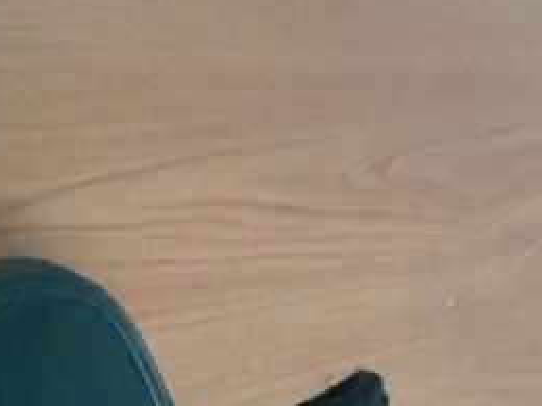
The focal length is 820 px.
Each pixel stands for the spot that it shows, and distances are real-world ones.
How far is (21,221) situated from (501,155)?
0.954ft

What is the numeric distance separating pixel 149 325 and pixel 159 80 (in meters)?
0.089

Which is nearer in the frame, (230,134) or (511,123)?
(230,134)

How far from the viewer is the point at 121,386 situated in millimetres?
204

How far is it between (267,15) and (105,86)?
0.096 metres

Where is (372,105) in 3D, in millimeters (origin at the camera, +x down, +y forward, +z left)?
(-46, 379, -47)

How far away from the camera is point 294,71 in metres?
0.348

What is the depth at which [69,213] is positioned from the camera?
25.5cm

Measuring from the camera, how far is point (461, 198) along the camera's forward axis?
1.348 feet

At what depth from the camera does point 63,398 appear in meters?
0.191

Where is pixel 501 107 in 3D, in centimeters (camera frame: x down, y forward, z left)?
(-5.5, 46.5, -13.1)

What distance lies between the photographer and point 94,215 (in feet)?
0.859

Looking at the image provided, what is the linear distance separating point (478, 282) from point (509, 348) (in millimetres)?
38

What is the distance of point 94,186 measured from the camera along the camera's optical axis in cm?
26.5

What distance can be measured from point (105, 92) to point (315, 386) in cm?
13.3

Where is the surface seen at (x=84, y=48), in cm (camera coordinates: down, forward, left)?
(-5.2, 27.5, 6.3)

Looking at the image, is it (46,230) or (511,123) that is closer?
(46,230)

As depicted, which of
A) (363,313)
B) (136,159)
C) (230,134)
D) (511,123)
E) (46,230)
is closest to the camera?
(46,230)

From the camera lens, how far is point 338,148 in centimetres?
35.5

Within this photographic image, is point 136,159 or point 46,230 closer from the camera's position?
point 46,230

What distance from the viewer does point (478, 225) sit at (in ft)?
1.363

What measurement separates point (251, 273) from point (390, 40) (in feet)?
0.532

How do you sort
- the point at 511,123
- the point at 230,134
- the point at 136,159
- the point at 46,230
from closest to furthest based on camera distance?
the point at 46,230 → the point at 136,159 → the point at 230,134 → the point at 511,123
